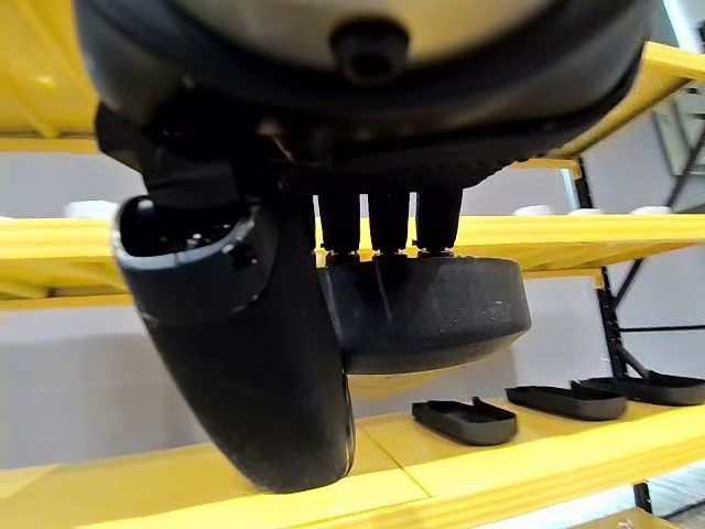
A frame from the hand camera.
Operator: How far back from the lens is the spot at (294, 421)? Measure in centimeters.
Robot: around 6.5 centimeters
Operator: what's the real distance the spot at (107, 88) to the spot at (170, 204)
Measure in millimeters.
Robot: around 18 millimeters
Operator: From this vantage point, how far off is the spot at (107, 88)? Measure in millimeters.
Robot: around 48 millimeters
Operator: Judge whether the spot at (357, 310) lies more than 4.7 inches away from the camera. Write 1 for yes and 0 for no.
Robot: 0
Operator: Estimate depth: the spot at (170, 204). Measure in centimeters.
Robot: around 5.5 centimeters
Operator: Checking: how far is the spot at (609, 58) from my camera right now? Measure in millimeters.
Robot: around 41 millimeters
